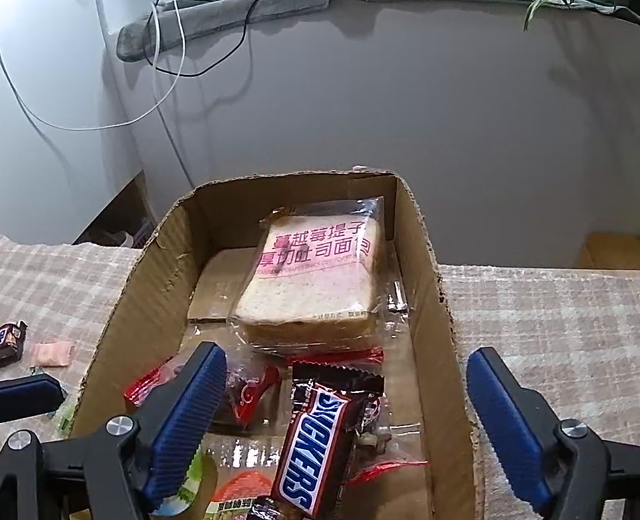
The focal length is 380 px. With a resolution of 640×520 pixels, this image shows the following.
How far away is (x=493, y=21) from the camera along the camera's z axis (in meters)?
0.431

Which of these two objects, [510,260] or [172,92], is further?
[510,260]

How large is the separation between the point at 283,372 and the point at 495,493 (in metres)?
0.129

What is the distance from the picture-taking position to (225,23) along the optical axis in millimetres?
516

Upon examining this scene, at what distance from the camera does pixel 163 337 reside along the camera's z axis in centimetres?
22.3

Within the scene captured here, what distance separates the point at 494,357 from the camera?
100mm

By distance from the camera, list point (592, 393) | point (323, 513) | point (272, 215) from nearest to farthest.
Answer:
point (323, 513), point (592, 393), point (272, 215)

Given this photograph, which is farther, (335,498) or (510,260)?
(510,260)

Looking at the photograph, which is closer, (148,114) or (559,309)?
(559,309)

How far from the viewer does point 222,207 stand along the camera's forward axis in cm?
28.3

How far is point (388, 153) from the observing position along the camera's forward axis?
0.617m

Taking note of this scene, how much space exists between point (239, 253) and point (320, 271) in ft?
0.332

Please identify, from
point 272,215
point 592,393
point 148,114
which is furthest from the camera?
point 148,114

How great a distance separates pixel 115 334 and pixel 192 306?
8.3cm

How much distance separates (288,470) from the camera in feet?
0.426

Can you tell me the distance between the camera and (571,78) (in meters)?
0.448

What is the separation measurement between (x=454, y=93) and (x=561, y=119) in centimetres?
19.1

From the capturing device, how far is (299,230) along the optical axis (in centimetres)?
25.2

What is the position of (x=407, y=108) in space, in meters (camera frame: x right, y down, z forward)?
(0.138, -0.242, 0.559)

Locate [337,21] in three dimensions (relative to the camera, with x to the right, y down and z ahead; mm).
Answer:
(21, -359, 489)

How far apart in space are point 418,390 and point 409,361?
0.81 inches

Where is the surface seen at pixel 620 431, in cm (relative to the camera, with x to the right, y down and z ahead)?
(17.0, 10.1, 15.0)

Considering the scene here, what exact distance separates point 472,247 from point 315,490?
2.187ft
